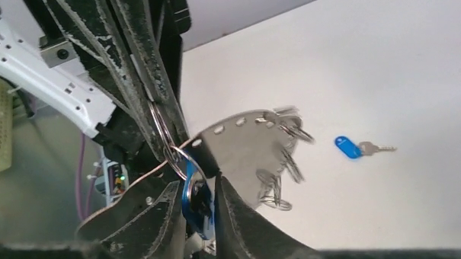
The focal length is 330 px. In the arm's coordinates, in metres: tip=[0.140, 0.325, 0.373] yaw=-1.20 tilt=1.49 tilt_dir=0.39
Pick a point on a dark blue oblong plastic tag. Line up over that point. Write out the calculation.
Dark blue oblong plastic tag: pixel (344, 144)
Spot straight below the gripper: (199, 182)
Gap right in the image ~ 0.144 m
Gap up in the image ~ 0.223 m
Image right, in the arm's axes = (cos(yaw), sin(yaw)) = (cos(-1.20), sin(-1.20)) = (0.362, -0.932)
Image up, in the arm's axes = (-sin(yaw), cos(yaw)) = (0.932, 0.362)
Move = gap right * image right + gap up * image up = 0.144 * (0.362, -0.932) + 0.223 * (0.932, 0.362) = (0.260, -0.053) m
Target = tip + move = (0.140, 0.325) + (0.260, -0.053) = (0.400, 0.272) m
Distance to move = sqrt(0.260**2 + (-0.053)**2) = 0.265 m
Already lined up (within 0.02 m)? 0.265 >= 0.02, so no
